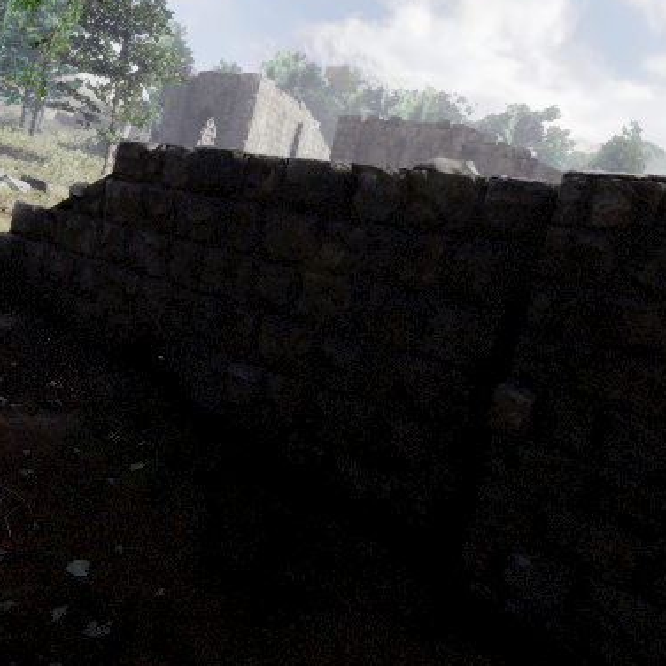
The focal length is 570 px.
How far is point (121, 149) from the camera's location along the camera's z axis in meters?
6.06

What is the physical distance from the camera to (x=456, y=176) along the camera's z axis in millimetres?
4305

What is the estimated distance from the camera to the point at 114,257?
241 inches

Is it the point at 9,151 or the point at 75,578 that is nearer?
the point at 75,578

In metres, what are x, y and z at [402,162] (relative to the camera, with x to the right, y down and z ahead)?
(3.07, -7.81, 25.84)

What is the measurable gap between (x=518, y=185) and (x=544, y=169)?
826 inches

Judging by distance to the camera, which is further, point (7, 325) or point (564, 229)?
point (7, 325)

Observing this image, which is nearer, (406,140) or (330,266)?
(330,266)

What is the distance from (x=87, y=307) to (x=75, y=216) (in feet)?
3.66

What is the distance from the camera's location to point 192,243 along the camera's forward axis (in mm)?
5572

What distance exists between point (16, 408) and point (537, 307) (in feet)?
13.2

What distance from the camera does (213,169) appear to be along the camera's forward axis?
17.7 feet

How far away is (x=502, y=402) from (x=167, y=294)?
11.6 ft

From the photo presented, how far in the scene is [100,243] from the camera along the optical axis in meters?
6.24

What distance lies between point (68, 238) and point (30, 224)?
769mm

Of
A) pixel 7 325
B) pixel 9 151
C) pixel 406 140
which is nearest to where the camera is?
pixel 7 325

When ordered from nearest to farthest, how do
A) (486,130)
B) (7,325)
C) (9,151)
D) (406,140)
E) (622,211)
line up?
(622,211) → (7,325) → (9,151) → (406,140) → (486,130)

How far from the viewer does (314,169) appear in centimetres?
486

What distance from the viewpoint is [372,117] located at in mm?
26468

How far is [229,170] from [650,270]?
3.58 meters

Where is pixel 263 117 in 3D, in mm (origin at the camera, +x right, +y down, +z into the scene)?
(-3769, -11445, 29370)

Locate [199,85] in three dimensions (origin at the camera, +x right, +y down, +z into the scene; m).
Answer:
(-7.43, -13.69, 30.23)

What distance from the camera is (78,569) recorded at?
3131 millimetres
